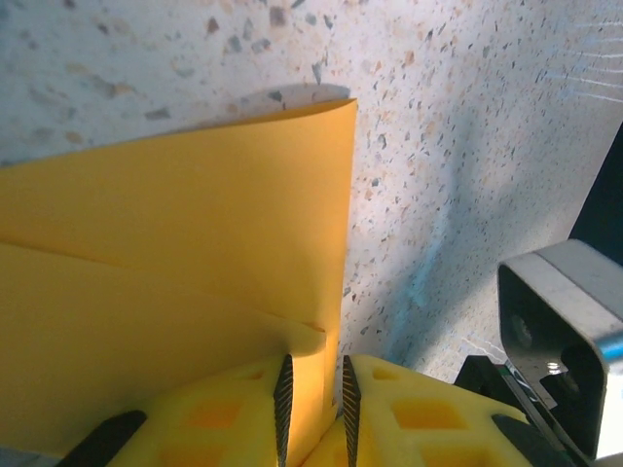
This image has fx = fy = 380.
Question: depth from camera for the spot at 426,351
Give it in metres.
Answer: 0.197 metres

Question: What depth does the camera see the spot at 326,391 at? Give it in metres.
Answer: 0.116 metres

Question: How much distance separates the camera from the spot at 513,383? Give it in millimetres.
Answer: 141 millimetres

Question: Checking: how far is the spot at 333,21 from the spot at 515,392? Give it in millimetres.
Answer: 136 millimetres

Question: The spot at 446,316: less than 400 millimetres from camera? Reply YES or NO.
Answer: YES

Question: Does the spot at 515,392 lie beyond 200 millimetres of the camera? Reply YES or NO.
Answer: NO

